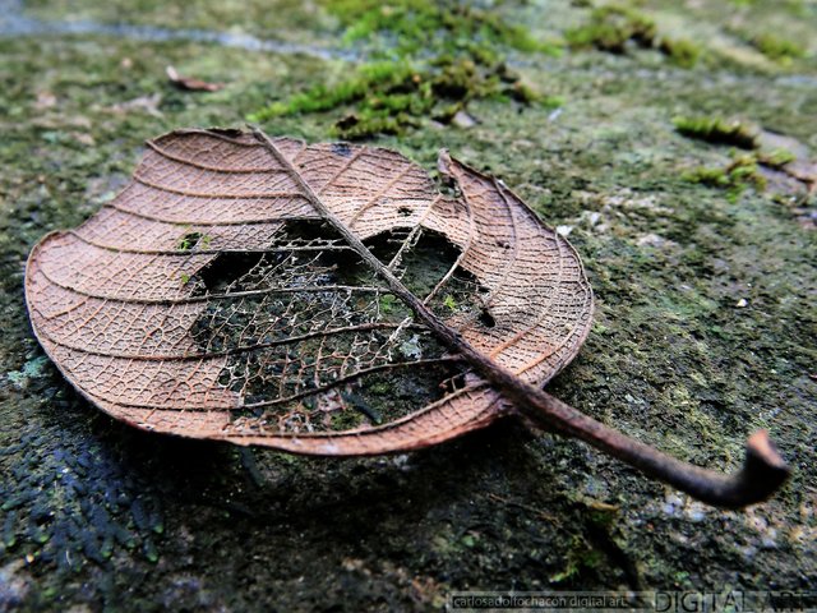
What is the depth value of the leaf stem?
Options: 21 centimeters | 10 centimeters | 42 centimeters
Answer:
10 centimeters
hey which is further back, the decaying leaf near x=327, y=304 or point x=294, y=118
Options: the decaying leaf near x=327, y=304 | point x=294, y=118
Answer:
point x=294, y=118
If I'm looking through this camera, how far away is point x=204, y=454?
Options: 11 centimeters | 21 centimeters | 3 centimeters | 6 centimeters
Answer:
11 centimeters
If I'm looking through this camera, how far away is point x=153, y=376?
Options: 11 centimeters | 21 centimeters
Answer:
11 centimeters
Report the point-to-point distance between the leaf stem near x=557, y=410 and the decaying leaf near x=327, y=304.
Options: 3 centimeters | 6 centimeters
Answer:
3 centimeters
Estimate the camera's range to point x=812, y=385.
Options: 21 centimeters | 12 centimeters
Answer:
12 centimeters
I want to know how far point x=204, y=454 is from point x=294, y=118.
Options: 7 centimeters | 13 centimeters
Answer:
7 centimeters
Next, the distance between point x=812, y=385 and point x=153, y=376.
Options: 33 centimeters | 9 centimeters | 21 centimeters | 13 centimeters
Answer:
9 centimeters
